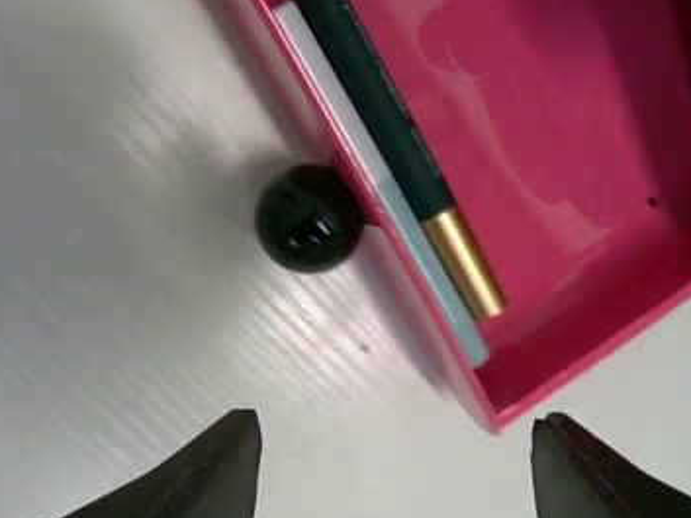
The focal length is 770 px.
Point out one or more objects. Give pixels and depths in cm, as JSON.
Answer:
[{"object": "knob", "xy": [308, 214], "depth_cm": 20.8}]

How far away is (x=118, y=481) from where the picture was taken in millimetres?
236

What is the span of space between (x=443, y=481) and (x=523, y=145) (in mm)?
122

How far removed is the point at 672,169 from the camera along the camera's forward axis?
262 mm

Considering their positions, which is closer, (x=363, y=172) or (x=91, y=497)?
(x=363, y=172)

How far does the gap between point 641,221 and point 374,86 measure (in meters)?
0.110

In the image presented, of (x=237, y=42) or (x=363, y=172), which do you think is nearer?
(x=363, y=172)

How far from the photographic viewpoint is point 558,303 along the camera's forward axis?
259mm

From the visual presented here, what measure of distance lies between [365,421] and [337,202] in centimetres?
8.7

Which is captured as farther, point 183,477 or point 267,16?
point 267,16

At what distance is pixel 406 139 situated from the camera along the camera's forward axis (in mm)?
224

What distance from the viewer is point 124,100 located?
220 mm

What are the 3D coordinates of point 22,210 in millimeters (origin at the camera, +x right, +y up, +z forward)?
(-87, 13, 216)

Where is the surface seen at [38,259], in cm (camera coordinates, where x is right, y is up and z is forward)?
(-8.4, 0.0, 21.9)

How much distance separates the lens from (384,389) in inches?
10.23

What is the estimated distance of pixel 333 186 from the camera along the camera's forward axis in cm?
21.0

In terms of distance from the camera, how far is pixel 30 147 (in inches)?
8.43

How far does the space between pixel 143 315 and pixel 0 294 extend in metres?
0.038
